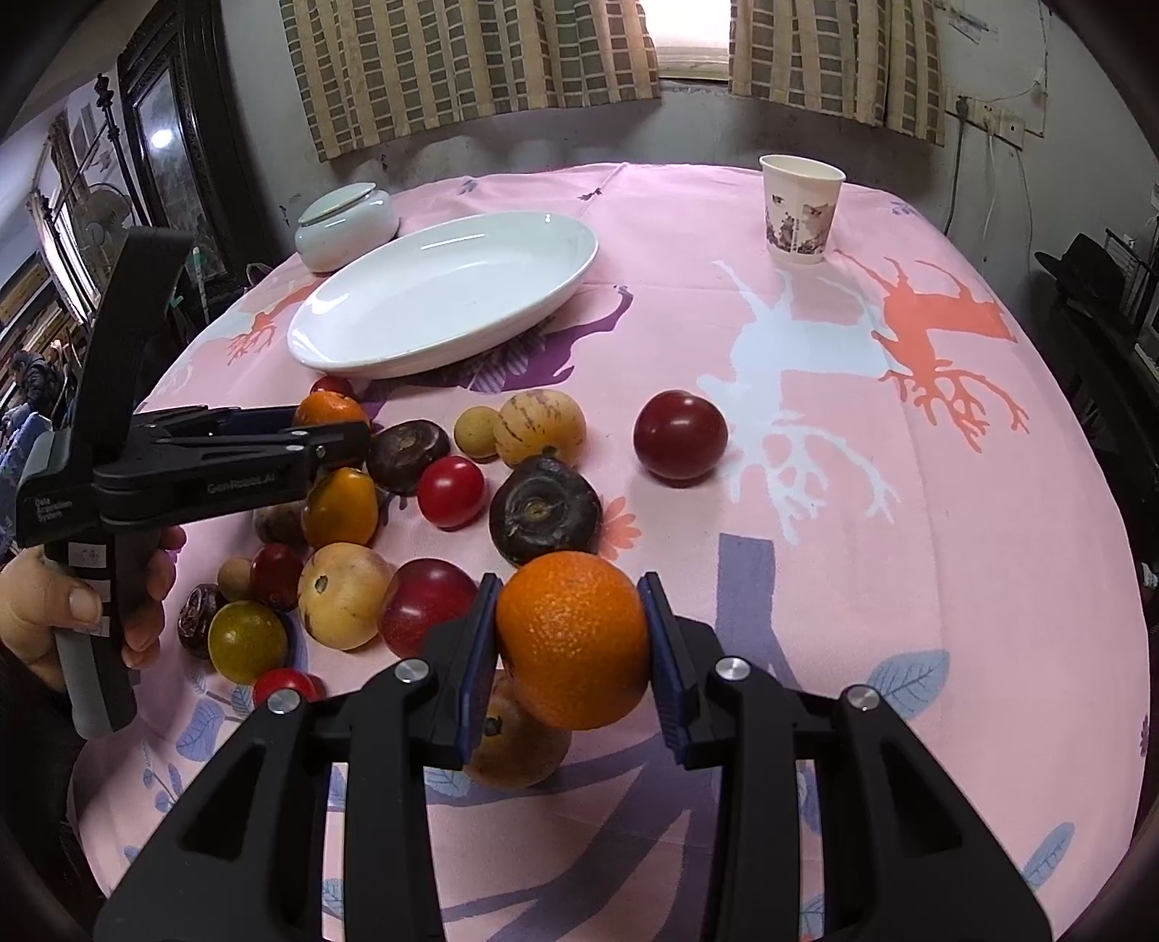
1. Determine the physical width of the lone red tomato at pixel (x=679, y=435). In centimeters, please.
4.0 centimeters
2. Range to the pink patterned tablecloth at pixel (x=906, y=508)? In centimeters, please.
16.1 centimeters
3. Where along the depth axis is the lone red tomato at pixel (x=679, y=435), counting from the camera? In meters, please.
0.177 meters
